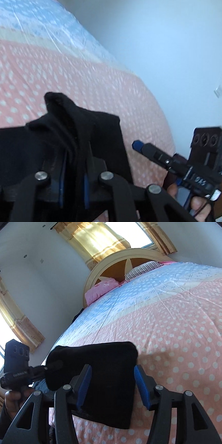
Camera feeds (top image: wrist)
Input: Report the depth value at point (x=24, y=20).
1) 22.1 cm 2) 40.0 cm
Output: 2) 40.0 cm
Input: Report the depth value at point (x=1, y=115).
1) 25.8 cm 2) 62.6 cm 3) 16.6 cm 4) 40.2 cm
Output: 3) 16.6 cm
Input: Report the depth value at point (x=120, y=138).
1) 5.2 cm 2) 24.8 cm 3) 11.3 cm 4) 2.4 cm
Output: 2) 24.8 cm
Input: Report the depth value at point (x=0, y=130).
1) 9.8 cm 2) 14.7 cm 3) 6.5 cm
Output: 2) 14.7 cm
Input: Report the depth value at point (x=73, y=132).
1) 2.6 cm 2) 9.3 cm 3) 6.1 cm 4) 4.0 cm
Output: 2) 9.3 cm
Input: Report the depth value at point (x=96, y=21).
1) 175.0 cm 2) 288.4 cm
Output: 1) 175.0 cm
